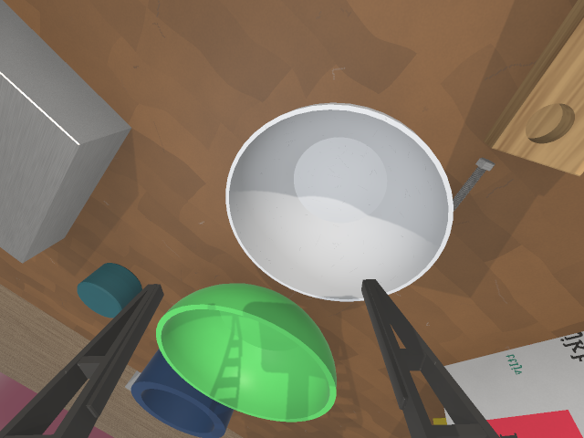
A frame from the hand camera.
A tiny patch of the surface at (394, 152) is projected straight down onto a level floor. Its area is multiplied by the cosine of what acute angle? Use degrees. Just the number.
52
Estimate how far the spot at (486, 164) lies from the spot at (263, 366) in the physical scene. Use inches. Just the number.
9
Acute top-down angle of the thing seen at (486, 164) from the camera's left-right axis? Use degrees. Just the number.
73
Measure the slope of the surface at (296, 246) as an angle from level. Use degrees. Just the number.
61
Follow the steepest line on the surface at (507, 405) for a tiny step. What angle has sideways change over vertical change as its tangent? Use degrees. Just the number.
0
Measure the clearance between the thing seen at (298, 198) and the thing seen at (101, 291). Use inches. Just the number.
6
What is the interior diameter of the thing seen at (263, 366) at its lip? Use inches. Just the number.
5
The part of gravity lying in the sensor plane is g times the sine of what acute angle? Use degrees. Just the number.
35
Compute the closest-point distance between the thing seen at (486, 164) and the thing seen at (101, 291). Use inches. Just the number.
10
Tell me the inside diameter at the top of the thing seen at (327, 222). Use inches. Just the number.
3
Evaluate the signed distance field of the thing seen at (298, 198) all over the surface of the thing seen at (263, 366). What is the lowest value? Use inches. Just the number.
1
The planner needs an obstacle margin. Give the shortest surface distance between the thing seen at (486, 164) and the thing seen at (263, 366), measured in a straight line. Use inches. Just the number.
4
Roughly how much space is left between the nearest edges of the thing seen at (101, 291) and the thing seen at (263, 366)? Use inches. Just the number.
2
